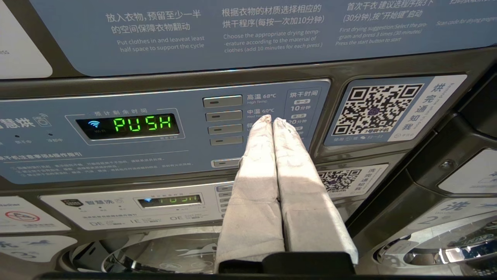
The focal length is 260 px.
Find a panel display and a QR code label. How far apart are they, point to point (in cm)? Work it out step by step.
Panel display: at (152, 125), depth ≈ 19.4 cm
QR code label: at (349, 182), depth ≈ 34.2 cm
Difference across the image ≈ 21.7 cm
Depth difference = 34.2 − 19.4 = 14.8 cm
Total distance = √(difference across the image² + depth difference²) = √(21.7² + 14.8²) = 26.3 cm
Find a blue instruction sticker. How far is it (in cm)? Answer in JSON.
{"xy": [121, 37], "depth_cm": 13.9}
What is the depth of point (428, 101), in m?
0.225
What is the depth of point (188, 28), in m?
0.140
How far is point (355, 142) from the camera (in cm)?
26.5
